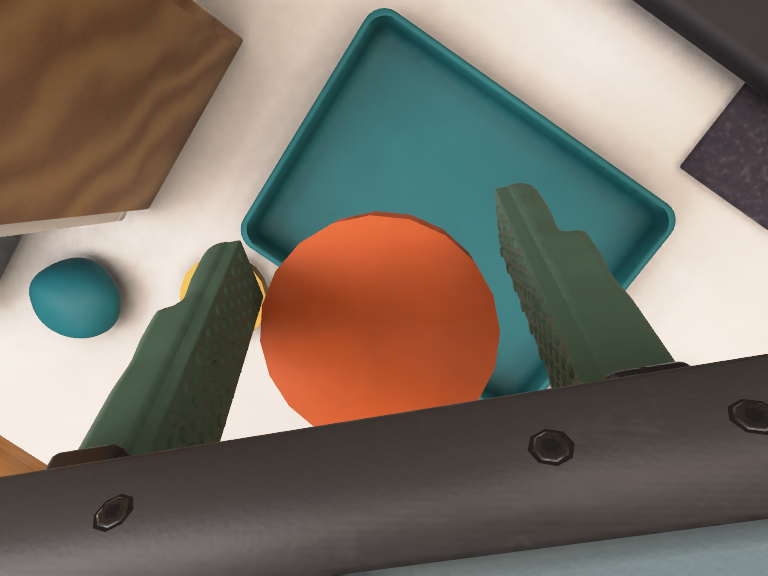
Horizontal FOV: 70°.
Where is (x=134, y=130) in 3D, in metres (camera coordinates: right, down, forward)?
(-0.124, -0.078, 0.272)

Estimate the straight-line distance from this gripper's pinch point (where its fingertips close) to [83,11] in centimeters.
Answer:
14.1

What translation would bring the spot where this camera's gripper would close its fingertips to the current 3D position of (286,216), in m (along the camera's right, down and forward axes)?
(-0.056, -0.032, 0.182)

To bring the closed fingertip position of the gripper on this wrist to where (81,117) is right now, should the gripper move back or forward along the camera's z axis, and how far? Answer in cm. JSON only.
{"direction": "forward", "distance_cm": 7.6}

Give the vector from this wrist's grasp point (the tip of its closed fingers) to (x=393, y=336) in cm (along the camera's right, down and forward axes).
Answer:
(0.6, 2.5, -0.3)

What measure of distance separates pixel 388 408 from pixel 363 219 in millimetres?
53

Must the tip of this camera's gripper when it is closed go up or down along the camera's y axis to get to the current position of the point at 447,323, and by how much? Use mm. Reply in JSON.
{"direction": "down", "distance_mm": 21}

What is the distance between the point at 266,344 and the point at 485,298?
0.202 ft

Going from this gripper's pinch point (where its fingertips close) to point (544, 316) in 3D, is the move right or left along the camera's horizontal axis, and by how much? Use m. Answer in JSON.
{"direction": "right", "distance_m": 0.033}

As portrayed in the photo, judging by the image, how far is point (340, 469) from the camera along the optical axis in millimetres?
62

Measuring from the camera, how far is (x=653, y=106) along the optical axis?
0.311 metres

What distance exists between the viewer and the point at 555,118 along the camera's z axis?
316mm

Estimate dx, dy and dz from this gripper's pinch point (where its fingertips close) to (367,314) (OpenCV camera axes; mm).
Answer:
(-1, 19, -4)

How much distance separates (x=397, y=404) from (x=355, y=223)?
0.052 m

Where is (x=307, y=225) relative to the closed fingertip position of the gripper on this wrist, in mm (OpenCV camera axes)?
(-44, -26, 182)

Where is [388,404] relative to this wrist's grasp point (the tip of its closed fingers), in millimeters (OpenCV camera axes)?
(5, 45, 1)

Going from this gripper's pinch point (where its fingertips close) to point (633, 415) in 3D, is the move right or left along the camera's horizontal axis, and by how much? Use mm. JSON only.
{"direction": "right", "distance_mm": 30}

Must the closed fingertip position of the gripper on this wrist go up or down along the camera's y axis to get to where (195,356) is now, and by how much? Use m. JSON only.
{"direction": "down", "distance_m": 0.026}

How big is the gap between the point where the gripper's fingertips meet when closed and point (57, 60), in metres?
0.141

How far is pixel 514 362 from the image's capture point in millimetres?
341
